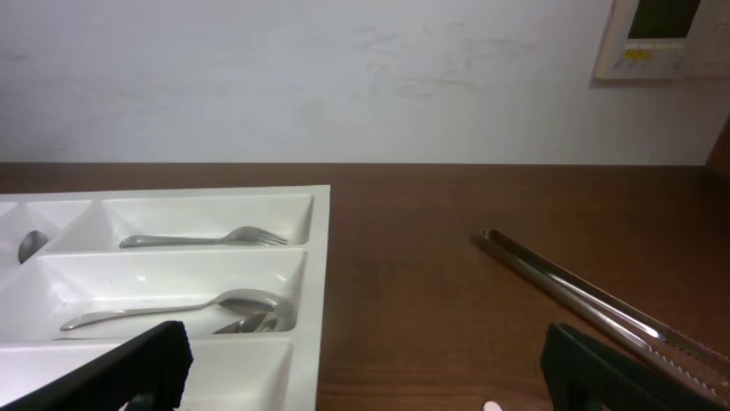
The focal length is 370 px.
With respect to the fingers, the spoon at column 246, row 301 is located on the left.
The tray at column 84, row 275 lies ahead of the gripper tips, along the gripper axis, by 20.3 centimetres.
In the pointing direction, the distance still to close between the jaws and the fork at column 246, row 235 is 29.8 centimetres.
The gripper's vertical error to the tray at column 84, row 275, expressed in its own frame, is 12.7 centimetres down.
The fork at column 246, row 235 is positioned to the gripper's left.
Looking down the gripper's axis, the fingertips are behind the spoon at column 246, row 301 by 19.1 centimetres.
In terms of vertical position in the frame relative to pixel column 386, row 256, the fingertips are further down.
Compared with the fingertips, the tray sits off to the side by 25.4 centimetres left.
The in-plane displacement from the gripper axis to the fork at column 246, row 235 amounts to 13.4 centimetres left and 13.8 centimetres down.
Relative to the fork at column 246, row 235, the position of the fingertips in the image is lower.
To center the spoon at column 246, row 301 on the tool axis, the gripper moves 10.4 centimetres left and 14.5 centimetres down.
